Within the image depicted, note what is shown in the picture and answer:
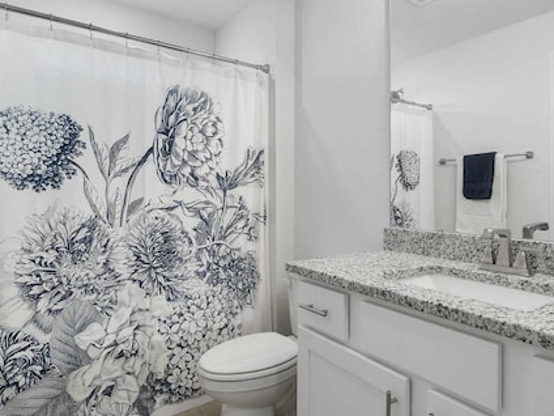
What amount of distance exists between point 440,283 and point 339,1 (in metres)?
1.46

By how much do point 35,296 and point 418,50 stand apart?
1894 mm

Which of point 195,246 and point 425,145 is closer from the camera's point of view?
point 425,145

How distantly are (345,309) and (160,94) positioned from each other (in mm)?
1389

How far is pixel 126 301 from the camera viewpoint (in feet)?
5.93

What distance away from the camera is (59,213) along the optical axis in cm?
166

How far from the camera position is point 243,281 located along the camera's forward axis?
6.84ft

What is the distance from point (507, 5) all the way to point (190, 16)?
6.82ft

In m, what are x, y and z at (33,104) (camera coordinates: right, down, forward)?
(-1.01, -0.44, 1.58)

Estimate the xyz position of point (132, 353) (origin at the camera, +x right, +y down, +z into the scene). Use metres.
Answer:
(-0.67, 0.68, 1.84)

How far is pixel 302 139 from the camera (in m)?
2.10

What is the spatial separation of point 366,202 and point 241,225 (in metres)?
0.73

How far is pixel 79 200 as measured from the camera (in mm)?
1689

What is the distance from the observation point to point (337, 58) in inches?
71.5

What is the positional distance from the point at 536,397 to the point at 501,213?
0.68 m

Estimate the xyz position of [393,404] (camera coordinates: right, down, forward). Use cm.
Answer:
(31, 51, 96)

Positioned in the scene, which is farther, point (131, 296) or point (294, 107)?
point (294, 107)

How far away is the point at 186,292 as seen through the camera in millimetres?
1929

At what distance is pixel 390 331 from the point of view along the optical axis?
976 mm

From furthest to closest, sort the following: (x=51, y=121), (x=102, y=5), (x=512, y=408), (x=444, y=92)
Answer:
(x=102, y=5) > (x=51, y=121) > (x=444, y=92) > (x=512, y=408)

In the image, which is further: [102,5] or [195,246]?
[102,5]

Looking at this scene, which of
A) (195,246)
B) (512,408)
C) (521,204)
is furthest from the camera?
(195,246)

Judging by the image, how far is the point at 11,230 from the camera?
1583mm
